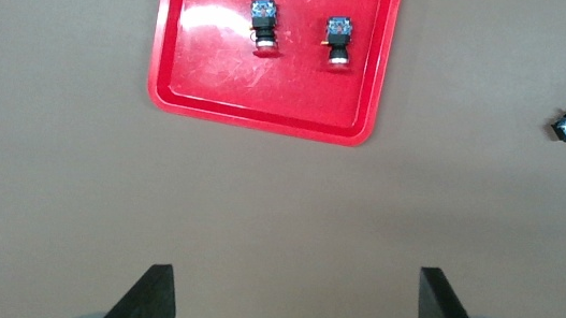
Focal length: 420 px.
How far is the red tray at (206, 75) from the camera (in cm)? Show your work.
True span ≈ 33.2 cm
Edges: (157, 13), (386, 58)
Span in the image = √((386 - 157)² + (58 - 13)²) = 233 px
Depth = focal length · true span / span in the image = 420 · 33.2 / 233 = 59.8 cm
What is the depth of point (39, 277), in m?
0.645
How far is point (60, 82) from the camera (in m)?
0.608
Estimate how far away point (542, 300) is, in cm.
70.8
